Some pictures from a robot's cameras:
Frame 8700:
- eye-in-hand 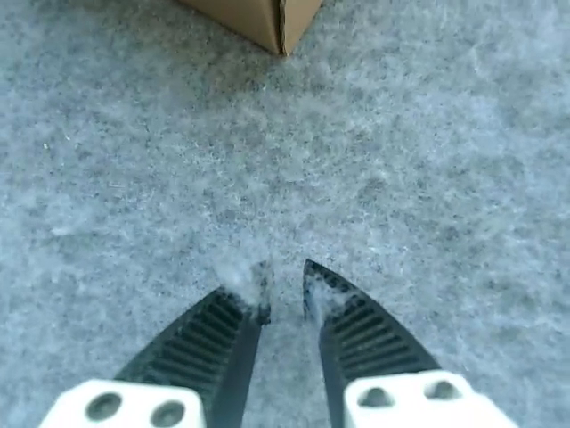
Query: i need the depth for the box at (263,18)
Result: around 4.5 inches
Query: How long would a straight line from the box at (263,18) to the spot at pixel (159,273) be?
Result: around 3.4 inches
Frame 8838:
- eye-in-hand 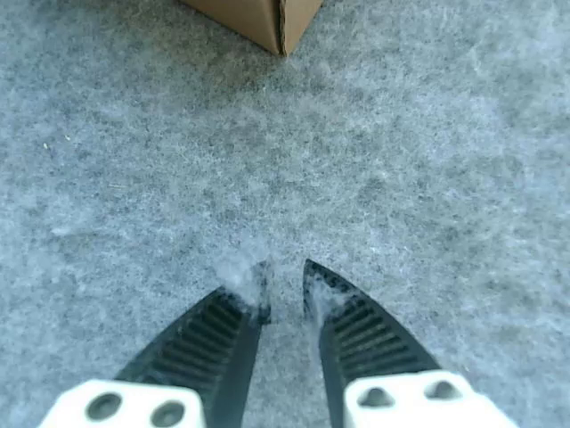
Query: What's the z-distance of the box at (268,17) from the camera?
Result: around 4.4 inches
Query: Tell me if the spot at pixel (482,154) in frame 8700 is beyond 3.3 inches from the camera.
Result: yep
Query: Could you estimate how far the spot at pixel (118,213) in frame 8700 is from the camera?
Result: around 5.4 inches
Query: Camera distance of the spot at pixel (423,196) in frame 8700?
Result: around 5.1 inches
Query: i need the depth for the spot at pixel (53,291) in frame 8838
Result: around 5.4 inches
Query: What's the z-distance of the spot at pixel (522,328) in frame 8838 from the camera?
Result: around 4.9 inches
